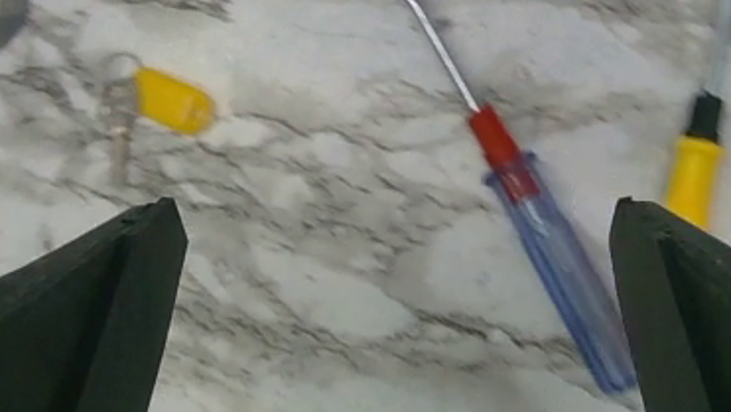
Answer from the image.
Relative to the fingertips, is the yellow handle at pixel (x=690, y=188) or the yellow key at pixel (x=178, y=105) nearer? Closer one's the yellow handle.
